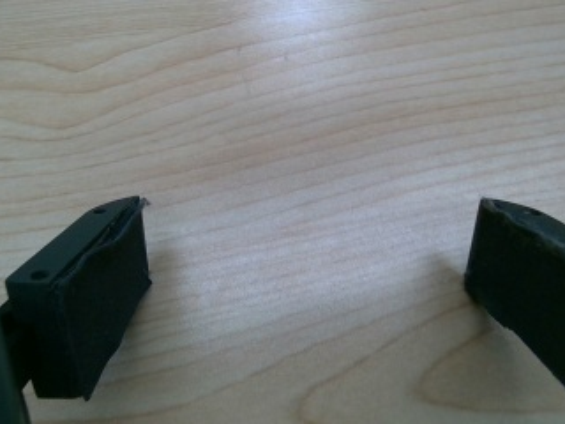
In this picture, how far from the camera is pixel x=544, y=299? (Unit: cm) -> ~7.0 cm.
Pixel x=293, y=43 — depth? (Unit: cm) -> ~13.8 cm.
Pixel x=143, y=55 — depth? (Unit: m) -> ~0.134 m.
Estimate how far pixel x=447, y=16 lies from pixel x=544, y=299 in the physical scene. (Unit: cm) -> ~11.9 cm.
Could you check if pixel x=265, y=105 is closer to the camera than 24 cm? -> Yes.
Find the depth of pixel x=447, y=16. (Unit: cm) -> ~14.7 cm.
